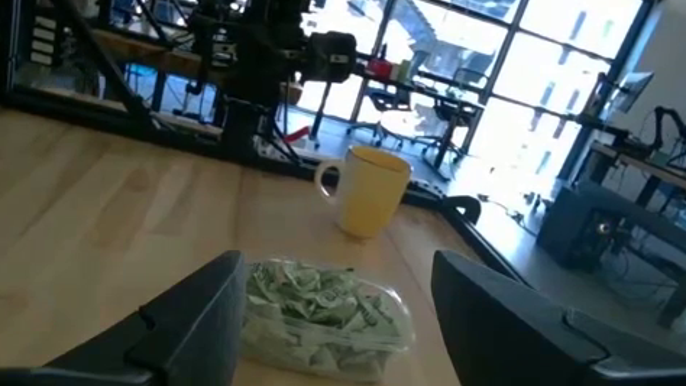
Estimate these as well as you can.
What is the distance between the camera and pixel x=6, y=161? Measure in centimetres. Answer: Maybe 50.0 centimetres.
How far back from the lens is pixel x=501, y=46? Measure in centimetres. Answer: It's about 474.3 centimetres away.
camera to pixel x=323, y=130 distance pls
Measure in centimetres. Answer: 464.4 centimetres.
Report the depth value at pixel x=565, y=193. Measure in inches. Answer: I'd say 142.0 inches.
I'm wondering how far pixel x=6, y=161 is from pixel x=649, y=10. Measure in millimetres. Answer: Around 5322 millimetres.
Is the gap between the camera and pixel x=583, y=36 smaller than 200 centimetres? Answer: no
